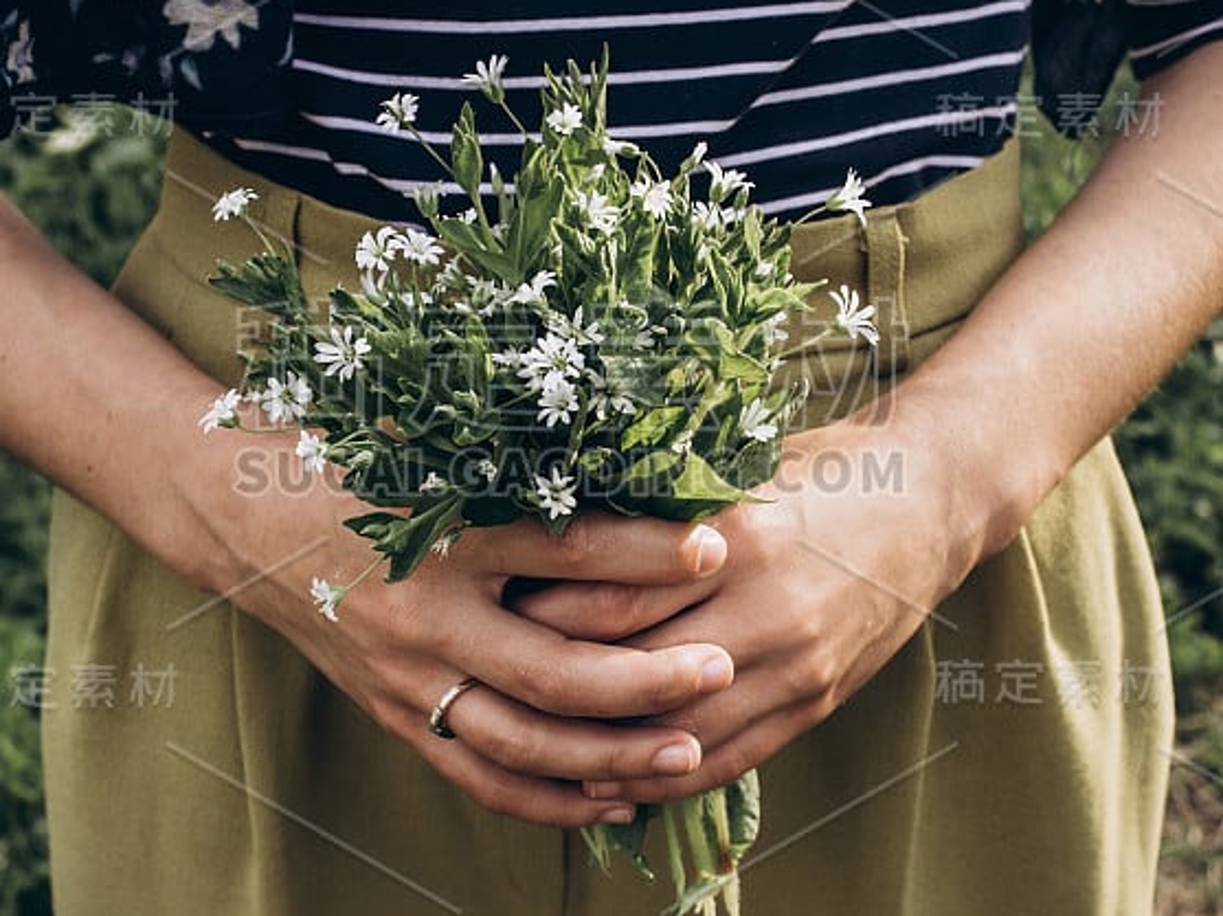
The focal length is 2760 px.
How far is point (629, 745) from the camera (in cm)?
85.3
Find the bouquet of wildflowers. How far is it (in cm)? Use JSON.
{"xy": [545, 367], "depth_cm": 79.7}
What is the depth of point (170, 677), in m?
0.969
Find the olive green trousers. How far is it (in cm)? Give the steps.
Location: (466, 890)
Edges: (45, 732), (1169, 706)
Apparent size = √((1169 − 45)² + (732 − 706)²) = 1124 px
Actual size ≈ 39.2 cm
Depth = focal length × actual size / apparent size = 2760 × 39.2 / 1124 = 96.3 cm
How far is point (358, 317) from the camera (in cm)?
81.8
